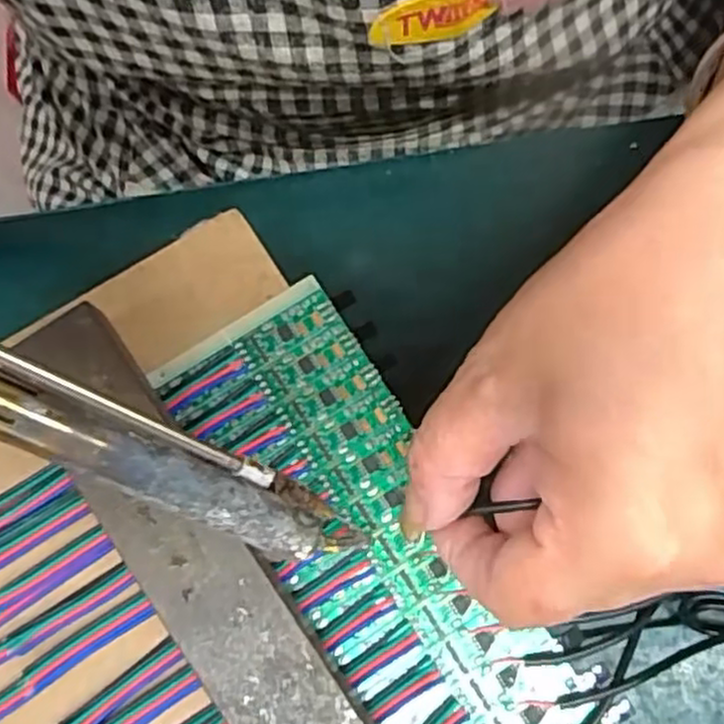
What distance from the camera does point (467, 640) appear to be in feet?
0.680

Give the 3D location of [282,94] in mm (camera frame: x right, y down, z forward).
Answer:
(-27, -94, 274)

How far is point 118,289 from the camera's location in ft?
0.780

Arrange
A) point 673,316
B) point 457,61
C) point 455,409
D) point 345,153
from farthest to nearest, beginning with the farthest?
point 345,153 > point 457,61 > point 455,409 > point 673,316

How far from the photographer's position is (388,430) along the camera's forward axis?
22.3 centimetres

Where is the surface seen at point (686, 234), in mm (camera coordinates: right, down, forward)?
(68, -26, 154)

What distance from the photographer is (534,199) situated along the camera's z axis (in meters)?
0.284

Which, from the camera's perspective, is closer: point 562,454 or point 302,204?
point 562,454

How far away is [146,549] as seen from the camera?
0.200 metres

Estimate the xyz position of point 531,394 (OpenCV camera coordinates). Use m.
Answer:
(0.038, 0.008, 0.165)

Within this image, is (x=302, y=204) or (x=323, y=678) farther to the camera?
(x=302, y=204)

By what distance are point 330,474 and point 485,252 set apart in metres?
0.110

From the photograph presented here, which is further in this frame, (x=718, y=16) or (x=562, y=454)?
(x=718, y=16)

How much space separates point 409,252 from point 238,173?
110 millimetres

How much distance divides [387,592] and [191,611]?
0.180ft

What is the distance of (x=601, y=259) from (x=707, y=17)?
0.815 ft

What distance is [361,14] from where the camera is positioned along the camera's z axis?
8.21 inches

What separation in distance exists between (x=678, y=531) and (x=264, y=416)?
0.412ft

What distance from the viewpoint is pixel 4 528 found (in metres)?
0.218

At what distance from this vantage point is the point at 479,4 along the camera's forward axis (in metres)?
0.213

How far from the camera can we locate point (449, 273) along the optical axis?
0.909ft

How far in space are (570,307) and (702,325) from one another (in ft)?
0.089

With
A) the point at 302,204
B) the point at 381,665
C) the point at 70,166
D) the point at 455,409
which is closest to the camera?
the point at 455,409
